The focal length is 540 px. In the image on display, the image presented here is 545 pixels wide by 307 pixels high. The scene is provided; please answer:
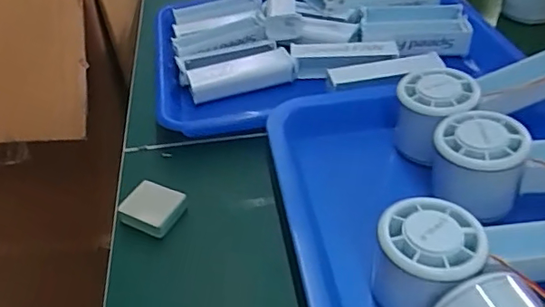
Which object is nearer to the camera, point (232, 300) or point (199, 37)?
point (232, 300)

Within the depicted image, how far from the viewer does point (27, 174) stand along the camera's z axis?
0.681 m

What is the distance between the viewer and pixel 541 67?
0.458 meters

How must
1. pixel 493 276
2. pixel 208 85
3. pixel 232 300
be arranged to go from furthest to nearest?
1. pixel 208 85
2. pixel 232 300
3. pixel 493 276

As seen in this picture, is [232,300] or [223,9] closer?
[232,300]

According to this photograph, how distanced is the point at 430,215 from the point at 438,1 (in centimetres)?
35.4

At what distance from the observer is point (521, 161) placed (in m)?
0.360

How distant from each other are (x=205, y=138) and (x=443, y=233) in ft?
0.755

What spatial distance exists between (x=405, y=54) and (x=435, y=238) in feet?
0.907

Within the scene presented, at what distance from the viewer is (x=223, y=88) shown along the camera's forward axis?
508 mm

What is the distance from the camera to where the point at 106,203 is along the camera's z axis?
72.3 cm

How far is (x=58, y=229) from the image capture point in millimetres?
747

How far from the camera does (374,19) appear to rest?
1.852 ft

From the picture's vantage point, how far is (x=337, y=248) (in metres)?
0.474

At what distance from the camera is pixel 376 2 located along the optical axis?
1.945 ft

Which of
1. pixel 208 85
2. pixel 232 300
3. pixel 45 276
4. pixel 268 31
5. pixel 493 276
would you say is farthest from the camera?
pixel 45 276

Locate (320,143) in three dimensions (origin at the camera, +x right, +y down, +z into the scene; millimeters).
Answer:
(39, -9, 464)

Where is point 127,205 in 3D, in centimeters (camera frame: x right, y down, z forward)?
(-11.2, 4.0, 40.5)

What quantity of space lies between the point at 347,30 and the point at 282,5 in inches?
4.07

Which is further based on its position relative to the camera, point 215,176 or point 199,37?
point 199,37

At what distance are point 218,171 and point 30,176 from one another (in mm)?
355

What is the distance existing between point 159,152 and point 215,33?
0.558ft

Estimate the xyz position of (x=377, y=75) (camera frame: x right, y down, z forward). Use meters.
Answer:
(0.095, -0.071, 0.500)
